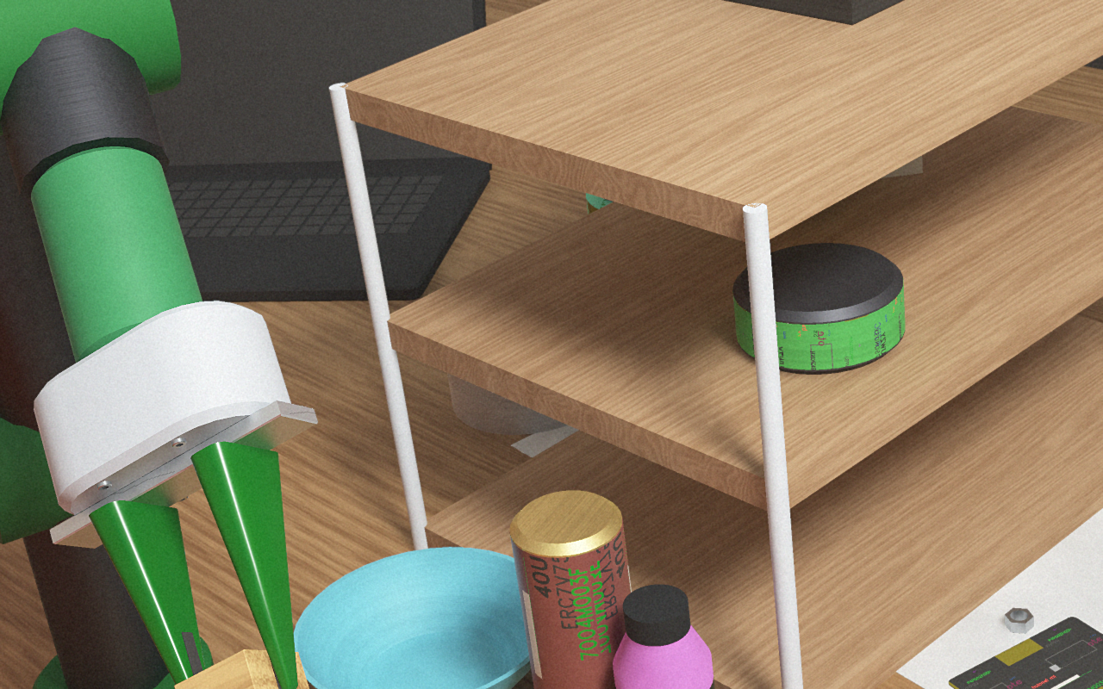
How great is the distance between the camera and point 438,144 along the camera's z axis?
95.4 centimetres

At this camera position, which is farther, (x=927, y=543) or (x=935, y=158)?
(x=935, y=158)

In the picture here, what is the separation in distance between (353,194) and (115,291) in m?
0.362

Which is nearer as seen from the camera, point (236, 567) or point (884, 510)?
point (236, 567)

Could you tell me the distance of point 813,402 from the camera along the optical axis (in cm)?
92.5

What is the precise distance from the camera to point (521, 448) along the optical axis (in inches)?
48.07

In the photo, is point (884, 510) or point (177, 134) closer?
point (884, 510)

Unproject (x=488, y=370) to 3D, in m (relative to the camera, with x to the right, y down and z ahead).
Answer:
(-0.033, 0.014, 1.003)

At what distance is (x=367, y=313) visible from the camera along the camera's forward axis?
1.420 meters

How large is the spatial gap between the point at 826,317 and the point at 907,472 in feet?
0.699

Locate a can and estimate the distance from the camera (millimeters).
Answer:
(828, 307), 933 millimeters

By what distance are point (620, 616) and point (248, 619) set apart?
0.278 m

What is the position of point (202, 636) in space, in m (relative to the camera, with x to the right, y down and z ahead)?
(-0.196, 0.164, 1.082)

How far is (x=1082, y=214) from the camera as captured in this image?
1.070m

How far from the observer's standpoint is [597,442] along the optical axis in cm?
118.3

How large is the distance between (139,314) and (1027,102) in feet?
3.672

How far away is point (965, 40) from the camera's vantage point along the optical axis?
94.7 cm

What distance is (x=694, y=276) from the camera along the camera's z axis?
41.79 inches
